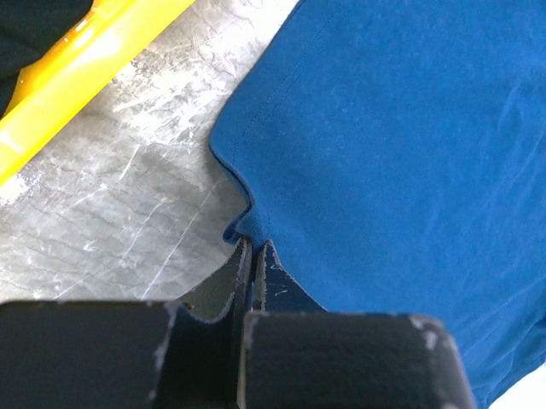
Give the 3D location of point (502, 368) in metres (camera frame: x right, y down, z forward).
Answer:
(0.333, 0.234, 0.477)

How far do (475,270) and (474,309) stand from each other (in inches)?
2.07

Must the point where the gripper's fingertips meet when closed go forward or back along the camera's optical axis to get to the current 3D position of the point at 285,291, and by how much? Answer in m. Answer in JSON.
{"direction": "back", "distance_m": 0.062}

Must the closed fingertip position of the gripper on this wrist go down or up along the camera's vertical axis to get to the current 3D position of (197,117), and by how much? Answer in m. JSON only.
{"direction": "up", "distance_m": 0.066}

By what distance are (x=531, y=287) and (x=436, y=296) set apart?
0.650ft

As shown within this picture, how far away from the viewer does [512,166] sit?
0.34 meters

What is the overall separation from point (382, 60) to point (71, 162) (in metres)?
0.20

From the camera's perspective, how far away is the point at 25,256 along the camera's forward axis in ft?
0.52

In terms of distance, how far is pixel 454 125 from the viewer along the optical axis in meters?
0.28

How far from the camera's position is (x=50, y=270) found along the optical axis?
16.7 centimetres

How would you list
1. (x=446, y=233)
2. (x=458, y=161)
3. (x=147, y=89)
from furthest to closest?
(x=446, y=233)
(x=458, y=161)
(x=147, y=89)

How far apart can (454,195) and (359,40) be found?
179 millimetres

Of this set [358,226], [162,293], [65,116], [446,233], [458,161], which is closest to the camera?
[65,116]

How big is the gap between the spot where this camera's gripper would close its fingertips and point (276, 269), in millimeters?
45

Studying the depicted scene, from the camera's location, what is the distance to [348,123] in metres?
0.23

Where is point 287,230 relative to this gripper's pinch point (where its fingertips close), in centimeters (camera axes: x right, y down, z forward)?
(1.7, -0.1, 8.6)

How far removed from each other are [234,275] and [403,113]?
21.3cm

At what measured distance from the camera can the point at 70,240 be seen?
0.17m

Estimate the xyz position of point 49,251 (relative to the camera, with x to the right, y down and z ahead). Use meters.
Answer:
(-0.111, 0.022, 0.164)

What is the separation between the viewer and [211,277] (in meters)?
0.10

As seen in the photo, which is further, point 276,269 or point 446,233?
point 446,233

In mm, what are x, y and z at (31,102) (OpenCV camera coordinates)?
(-69, -30, 95)

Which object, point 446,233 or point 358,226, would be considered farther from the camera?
point 446,233

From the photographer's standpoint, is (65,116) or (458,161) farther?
(458,161)

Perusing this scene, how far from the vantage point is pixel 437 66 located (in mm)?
257

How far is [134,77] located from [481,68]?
275 mm

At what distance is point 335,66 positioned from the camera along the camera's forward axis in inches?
8.51
